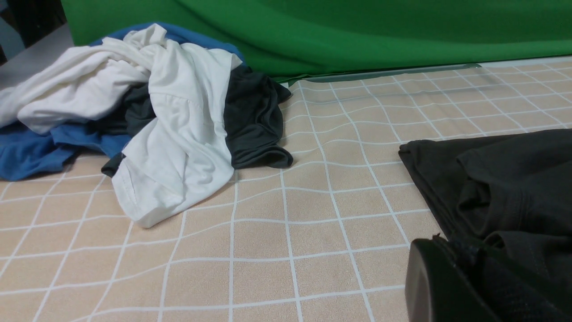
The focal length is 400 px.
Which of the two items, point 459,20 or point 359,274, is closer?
point 359,274

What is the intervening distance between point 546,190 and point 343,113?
0.243 meters

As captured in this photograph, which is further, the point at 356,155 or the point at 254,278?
the point at 356,155

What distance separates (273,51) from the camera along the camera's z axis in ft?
1.996

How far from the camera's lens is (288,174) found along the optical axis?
0.409 m

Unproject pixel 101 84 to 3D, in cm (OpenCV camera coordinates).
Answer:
(-21.1, -9.3, 46.2)

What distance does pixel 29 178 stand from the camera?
0.437 meters

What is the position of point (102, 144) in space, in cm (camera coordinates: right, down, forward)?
(-21.1, -2.5, 46.3)

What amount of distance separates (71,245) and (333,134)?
288 mm

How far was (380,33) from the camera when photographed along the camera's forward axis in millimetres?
609

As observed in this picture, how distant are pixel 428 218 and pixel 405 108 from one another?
0.209 m

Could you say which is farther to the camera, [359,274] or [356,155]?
[356,155]

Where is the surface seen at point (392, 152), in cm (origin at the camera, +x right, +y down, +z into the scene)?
(11.3, -1.5, 43.6)

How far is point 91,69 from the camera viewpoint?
0.467 metres

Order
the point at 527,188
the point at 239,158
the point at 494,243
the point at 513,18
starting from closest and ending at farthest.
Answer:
the point at 494,243 → the point at 527,188 → the point at 239,158 → the point at 513,18

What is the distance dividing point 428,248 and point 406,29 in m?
0.567

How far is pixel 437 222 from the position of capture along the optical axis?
0.342m

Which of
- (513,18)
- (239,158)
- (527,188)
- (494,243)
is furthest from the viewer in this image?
(513,18)

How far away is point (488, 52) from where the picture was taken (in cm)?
62.1

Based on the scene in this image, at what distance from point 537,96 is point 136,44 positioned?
51.1 cm

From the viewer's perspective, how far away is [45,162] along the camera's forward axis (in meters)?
0.444

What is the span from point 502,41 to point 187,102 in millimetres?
488

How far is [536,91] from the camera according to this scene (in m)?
0.531
